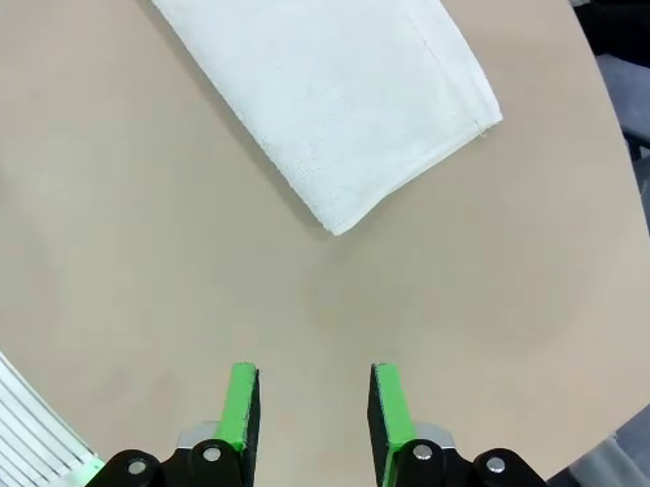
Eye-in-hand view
In three-dimensional space, how far apart are the point at 257,126 and the point at 130,249? Answer in a sentence.

The point at 257,126 and the point at 130,249 are 137 millimeters apart.

Let me know the depth of the point at 537,170. Answer in a sentence.

Looking through the camera, the point at 537,170 is about 373 millimeters away.

Please tell me the depth of the point at 257,126 as seen from the camera. Answer in a sentence.

The picture puts the point at 257,126 at a depth of 333 millimeters.

How far back from the lens is the point at 635,218? Tell me briefly.

The scene depth at the point at 635,218 is 403 millimeters.

